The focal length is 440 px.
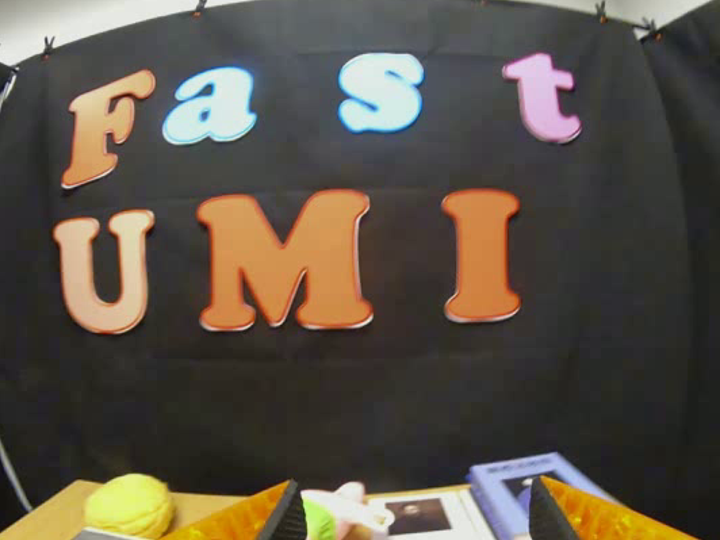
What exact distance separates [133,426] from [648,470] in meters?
1.225

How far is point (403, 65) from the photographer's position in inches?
36.53

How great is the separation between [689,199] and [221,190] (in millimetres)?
1084

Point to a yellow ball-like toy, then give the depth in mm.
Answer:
(130, 504), 551 mm

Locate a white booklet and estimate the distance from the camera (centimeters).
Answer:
[426, 537], 51.7 centimeters

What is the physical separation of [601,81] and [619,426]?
3.227 ft

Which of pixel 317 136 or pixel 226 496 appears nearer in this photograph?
pixel 226 496

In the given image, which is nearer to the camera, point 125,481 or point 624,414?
point 125,481

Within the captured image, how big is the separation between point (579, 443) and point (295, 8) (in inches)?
54.72

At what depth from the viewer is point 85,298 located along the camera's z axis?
881 mm

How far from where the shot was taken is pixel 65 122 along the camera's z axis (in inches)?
36.61

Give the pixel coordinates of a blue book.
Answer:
[521, 493]

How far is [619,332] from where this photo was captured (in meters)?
0.845

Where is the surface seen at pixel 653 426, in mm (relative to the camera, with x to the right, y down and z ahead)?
(680, 418, 814)

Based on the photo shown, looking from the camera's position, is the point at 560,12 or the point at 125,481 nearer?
the point at 125,481

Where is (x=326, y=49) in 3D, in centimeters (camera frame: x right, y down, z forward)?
(-9.5, -59.8, 93.1)

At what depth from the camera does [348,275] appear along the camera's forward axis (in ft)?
2.854

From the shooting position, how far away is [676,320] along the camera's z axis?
0.839 metres

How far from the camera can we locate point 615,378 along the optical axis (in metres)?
0.835

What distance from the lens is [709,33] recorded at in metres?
0.706
